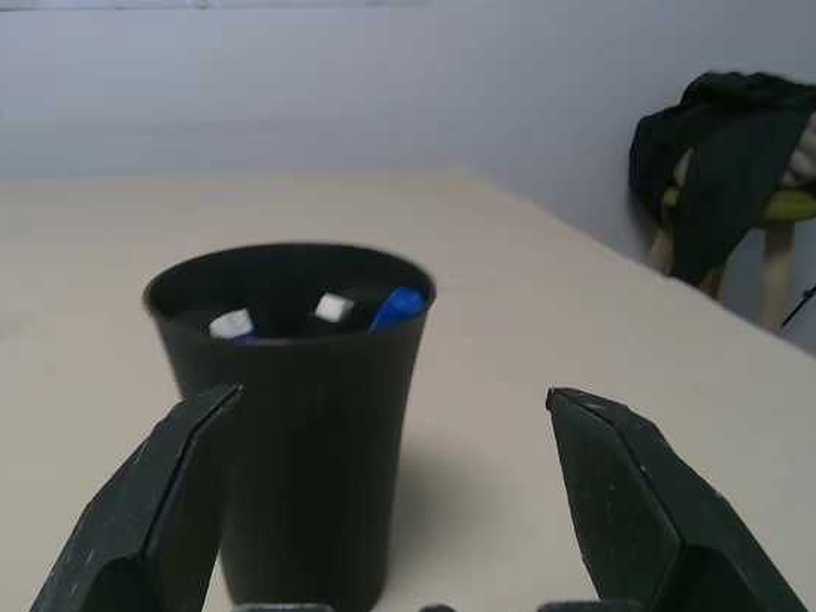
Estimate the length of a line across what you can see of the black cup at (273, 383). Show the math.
True span ≈ 12.6 cm
Edge pixels: (235, 600), (299, 244)
Apparent span = sqrt((299 - 235)^2 + (600 - 244)^2) = 362 px
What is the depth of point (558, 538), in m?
0.235
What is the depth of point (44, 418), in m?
0.321
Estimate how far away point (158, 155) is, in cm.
135.3
